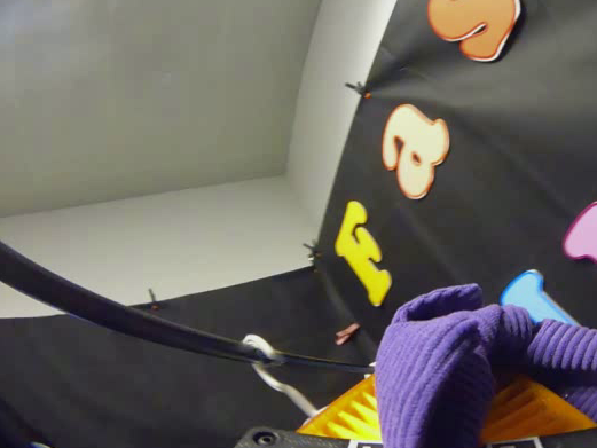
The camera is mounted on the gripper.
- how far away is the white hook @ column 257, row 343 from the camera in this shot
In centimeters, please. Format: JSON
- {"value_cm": 29.0}
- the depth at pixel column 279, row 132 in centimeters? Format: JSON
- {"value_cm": 257.8}
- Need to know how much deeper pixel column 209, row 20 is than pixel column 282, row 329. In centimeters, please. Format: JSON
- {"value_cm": 38.3}
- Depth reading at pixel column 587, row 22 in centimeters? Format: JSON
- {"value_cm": 33.5}
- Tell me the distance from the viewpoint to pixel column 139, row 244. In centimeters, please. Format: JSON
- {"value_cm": 225.7}
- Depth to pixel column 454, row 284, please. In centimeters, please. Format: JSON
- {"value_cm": 74.6}
